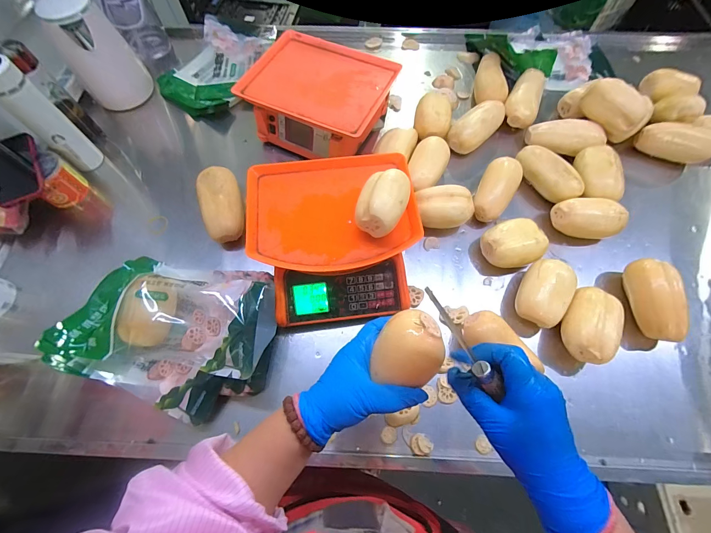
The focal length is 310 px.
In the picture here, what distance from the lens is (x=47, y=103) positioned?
59.8 centimetres

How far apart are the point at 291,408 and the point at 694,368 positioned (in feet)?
2.25

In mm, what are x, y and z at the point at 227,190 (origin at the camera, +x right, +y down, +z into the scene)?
(-257, -151, 617)

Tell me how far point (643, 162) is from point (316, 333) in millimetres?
840

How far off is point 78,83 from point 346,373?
3.058 feet

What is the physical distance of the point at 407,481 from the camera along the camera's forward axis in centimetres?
114.6

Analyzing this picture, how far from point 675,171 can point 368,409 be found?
0.88 metres

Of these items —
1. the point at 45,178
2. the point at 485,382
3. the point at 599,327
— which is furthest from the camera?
the point at 45,178

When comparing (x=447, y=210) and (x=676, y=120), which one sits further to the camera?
(x=676, y=120)

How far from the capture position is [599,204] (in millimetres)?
587

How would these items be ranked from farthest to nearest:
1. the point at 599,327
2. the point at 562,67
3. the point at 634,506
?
the point at 634,506
the point at 562,67
the point at 599,327

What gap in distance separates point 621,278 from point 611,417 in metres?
0.25

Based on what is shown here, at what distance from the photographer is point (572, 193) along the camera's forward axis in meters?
0.62

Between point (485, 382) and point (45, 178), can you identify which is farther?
point (45, 178)

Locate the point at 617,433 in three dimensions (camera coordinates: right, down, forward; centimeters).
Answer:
(42.1, 26.8, 49.5)

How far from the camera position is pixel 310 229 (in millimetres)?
515

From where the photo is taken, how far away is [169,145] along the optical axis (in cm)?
95.1

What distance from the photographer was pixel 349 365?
33.4 centimetres

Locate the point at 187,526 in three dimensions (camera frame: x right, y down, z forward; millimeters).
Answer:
(-138, 214, 253)

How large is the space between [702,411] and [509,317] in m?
0.33

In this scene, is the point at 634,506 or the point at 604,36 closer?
the point at 604,36

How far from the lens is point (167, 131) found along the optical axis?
36.00 inches

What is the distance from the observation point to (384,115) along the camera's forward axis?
765mm
